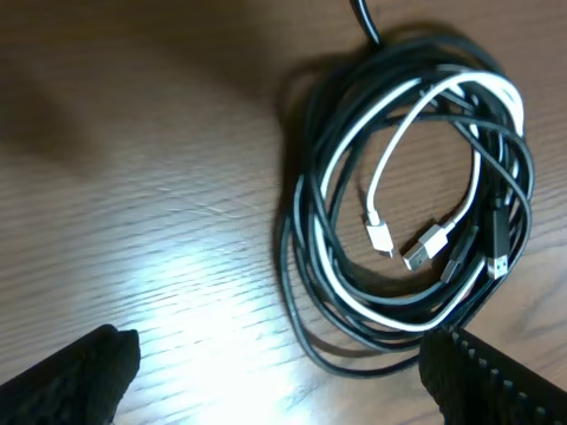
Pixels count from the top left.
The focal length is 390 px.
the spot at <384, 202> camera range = 19.2 cm.
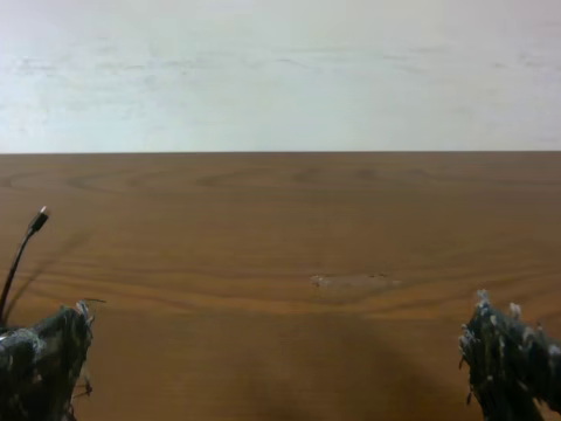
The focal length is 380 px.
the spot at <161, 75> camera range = 56.6 cm.
